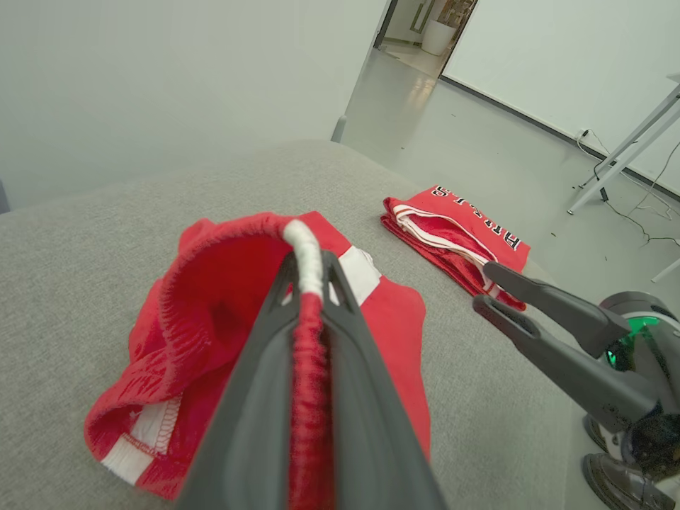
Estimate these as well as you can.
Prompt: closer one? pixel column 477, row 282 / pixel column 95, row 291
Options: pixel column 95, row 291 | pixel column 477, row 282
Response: pixel column 95, row 291

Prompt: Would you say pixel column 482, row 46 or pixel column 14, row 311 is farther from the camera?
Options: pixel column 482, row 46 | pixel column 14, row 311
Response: pixel column 482, row 46

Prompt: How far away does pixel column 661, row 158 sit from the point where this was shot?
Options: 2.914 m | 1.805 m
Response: 2.914 m

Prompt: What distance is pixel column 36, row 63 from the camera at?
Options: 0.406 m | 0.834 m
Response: 0.406 m

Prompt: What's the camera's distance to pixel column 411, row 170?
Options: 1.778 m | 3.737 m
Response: 1.778 m

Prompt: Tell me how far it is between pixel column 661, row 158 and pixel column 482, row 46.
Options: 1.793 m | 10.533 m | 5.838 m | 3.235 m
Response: 1.793 m

